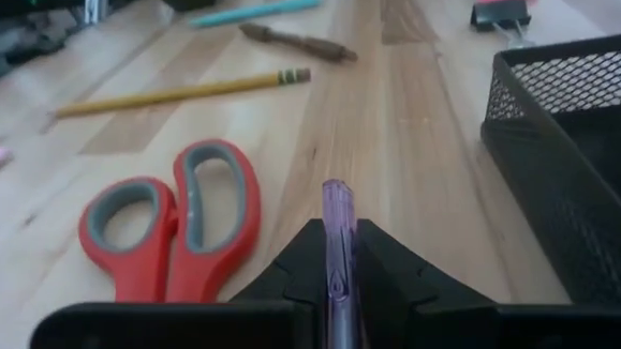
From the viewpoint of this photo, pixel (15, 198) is 17 centimetres away.
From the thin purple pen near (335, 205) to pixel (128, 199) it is 9 centimetres.
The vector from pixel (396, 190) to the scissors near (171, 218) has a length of 8 centimetres.
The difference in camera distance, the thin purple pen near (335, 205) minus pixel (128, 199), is -4 centimetres.
